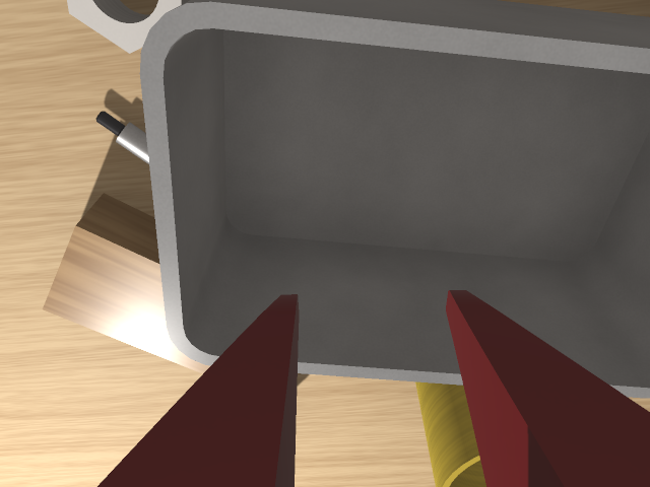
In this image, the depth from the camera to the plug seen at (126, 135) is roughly two hundred one millimetres.
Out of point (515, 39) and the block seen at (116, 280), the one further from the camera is the block seen at (116, 280).
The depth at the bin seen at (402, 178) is two hundred eighteen millimetres.
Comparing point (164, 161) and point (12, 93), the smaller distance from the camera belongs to point (164, 161).
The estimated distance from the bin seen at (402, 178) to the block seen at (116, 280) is one hundred thirty-five millimetres.
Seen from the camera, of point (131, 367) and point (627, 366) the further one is point (131, 367).
